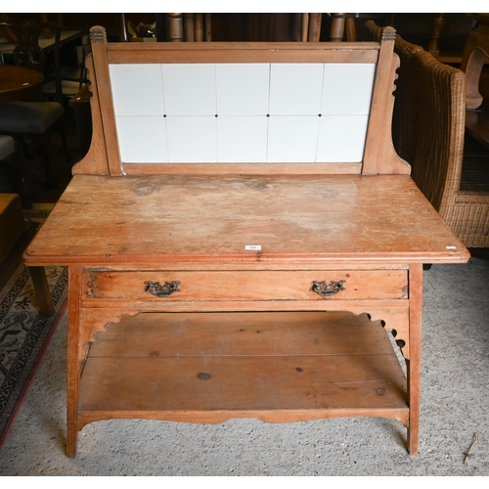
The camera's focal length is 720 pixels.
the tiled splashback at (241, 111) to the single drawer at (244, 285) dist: 0.53m.
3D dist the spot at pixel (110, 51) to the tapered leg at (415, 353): 1.16m.
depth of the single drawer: 1.83m.
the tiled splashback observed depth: 2.05m.
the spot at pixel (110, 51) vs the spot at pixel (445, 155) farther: The spot at pixel (445, 155).
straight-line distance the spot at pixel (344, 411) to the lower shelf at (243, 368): 0.32m.
